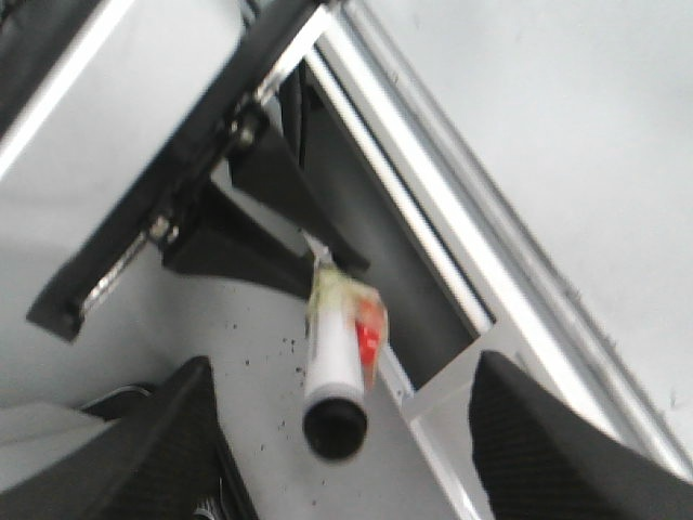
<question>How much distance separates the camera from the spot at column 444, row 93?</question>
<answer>26.9 centimetres</answer>
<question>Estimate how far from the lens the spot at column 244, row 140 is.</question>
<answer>17.0 centimetres</answer>
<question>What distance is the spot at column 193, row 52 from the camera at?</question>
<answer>10.0 centimetres</answer>
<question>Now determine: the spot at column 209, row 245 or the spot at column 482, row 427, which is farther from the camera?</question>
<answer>the spot at column 209, row 245</answer>
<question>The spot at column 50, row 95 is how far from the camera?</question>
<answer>9.0 centimetres</answer>
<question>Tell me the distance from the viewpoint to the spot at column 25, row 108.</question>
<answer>9.0 centimetres</answer>
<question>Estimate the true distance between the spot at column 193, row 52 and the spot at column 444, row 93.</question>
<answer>19.0 centimetres</answer>
